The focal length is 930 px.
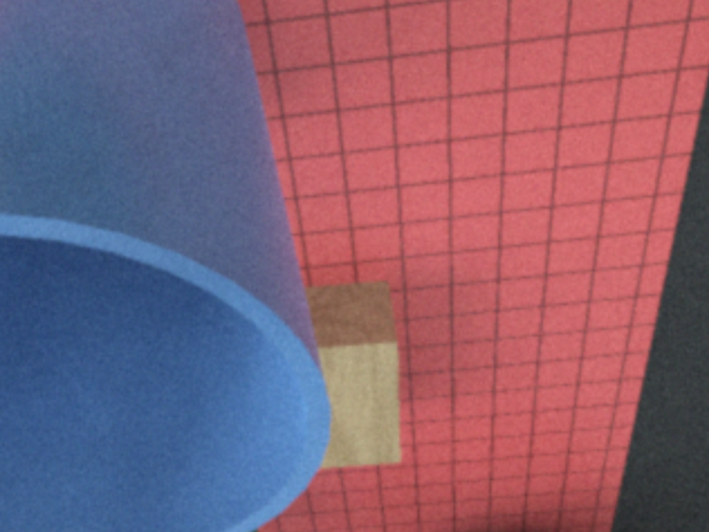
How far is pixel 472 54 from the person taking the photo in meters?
0.20

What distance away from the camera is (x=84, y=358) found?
16.7 centimetres

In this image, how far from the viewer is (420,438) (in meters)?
0.30

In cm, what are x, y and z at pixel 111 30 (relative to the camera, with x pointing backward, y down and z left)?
(-13.0, -3.4, 3.5)

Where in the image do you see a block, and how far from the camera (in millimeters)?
[357,371], 237 millimeters

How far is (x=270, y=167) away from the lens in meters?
0.14

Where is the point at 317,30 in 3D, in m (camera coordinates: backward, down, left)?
(-0.188, -0.048, 0.008)

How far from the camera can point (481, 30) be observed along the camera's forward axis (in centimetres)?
19.1

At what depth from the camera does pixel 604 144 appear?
21.7 cm

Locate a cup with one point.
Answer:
(41, 333)

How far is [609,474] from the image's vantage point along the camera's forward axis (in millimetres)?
321

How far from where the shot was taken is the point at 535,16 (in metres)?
0.19
